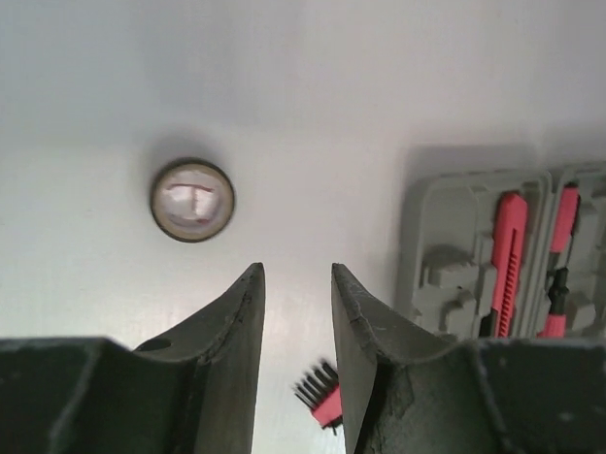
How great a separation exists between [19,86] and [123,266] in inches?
3.57

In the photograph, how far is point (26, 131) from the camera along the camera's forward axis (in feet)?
0.529

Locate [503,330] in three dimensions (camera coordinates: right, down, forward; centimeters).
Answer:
(16.6, 8.6, 31.1)

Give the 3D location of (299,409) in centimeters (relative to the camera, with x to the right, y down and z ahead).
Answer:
(-0.2, 13.0, 26.7)

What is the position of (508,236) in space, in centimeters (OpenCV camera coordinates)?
(15.5, 0.7, 28.3)

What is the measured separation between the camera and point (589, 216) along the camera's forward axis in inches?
12.39

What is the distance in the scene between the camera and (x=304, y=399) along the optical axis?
0.865 feet

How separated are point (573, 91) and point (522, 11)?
0.085 meters

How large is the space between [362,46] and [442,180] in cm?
9.4

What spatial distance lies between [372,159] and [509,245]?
0.136m

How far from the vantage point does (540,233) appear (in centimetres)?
28.7

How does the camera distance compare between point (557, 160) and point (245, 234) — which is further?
point (557, 160)

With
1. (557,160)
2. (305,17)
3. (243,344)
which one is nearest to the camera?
(243,344)

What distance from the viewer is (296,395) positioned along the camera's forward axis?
0.854 feet

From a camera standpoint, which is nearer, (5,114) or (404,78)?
(5,114)

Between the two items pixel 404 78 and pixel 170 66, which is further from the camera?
pixel 404 78

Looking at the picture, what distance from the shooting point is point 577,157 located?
31.6 centimetres

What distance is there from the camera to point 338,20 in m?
0.203

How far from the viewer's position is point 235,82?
0.626ft

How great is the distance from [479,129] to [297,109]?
0.139m

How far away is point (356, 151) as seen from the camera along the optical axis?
22.9cm

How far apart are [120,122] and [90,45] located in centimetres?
3.4

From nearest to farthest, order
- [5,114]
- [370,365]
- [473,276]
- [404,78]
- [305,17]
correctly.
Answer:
[370,365], [5,114], [305,17], [404,78], [473,276]
